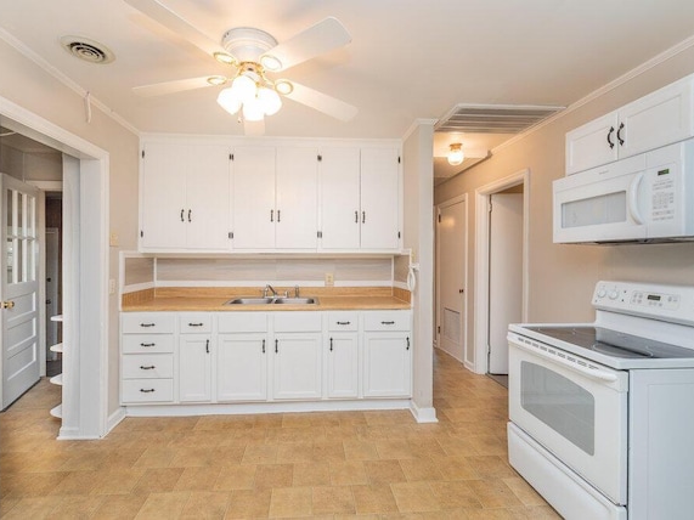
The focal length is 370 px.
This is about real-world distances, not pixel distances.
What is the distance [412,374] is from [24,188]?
12.5 feet

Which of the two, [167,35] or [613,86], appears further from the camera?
[613,86]

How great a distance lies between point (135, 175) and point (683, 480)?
3.84 m

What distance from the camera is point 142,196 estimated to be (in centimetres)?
313

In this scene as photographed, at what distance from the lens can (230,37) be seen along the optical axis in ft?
5.54

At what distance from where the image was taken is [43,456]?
2326 millimetres

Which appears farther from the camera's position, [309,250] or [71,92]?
[309,250]

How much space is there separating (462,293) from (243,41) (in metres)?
3.60

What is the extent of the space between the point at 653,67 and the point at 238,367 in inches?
130

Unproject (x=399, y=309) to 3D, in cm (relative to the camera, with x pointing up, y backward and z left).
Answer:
(-41, -310, -43)

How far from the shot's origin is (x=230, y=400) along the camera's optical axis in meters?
2.97

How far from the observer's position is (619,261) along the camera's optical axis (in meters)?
2.27

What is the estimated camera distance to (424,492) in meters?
2.07

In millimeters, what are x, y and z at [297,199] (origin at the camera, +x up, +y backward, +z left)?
(537, -3290, 450)

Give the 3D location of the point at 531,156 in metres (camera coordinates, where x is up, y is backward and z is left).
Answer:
(0.86, -3.14, -1.53)

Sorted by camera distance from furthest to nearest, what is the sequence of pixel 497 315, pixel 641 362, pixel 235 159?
pixel 497 315
pixel 235 159
pixel 641 362

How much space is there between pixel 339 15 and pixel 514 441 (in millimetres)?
2475

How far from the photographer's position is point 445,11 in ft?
5.32

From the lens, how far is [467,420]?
2.96 m

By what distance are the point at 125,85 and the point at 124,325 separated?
175 centimetres

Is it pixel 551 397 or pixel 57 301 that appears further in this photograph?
pixel 57 301

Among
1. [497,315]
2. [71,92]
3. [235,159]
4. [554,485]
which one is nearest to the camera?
[554,485]

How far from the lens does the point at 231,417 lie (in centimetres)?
296
